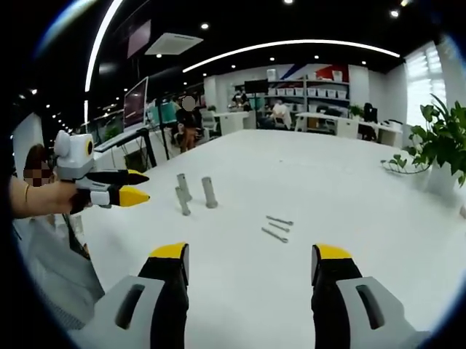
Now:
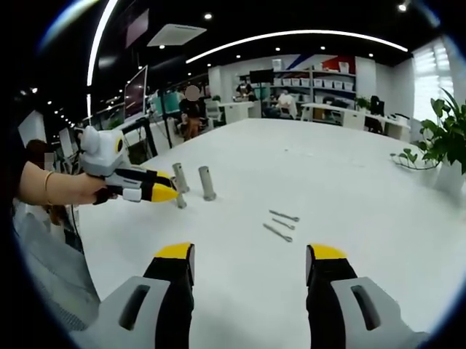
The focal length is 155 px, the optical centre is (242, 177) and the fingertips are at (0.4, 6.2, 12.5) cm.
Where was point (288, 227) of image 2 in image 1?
[284, 229]
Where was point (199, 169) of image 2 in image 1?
[202, 179]
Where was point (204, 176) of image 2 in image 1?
[207, 186]
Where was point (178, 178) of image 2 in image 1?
[181, 188]
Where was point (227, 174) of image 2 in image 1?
[226, 184]
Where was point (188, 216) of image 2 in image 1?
[191, 222]
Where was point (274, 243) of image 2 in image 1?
[271, 245]
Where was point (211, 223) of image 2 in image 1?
[213, 228]
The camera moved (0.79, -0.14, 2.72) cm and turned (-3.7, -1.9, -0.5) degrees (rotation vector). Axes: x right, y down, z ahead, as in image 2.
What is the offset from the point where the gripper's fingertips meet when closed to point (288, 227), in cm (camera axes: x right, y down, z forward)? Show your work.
In image 1: (284, 229)
Lens distortion: small
With the camera's turn undone = (284, 229) rotated by (3.7, 1.9, 0.5) degrees = (288, 219)
Parallax in y = 219 − 227 = -8 px, too small to triangulate
Estimated depth ≈ 21.7 cm
Right of the camera ≈ 6.9 cm
Down from the camera ≈ 7.4 cm
From the fingertips = (right, down, depth) − fingertips = (6.9, 7.4, 21.7) − (0.4, 6.2, 12.5) = (6.5, 1.2, 9.2) cm
Would the fingertips close on that exact spot? no
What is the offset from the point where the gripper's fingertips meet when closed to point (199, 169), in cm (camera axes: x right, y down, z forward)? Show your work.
In image 1: (202, 179)
Lens distortion: small
With the camera's turn undone = (202, 179) rotated by (3.7, 1.9, 0.5) degrees = (207, 169)
Parallax in x = 207 − 199 = 8 px, too small to triangulate
Estimated depth ≈ 27.1 cm
Right of the camera ≈ -7.8 cm
Down from the camera ≈ -1.5 cm
From the fingertips = (right, down, depth) − fingertips = (-7.8, -1.5, 27.1) − (0.4, 6.2, 12.5) = (-8.2, -7.7, 14.6) cm
Would the fingertips close on that exact spot? no
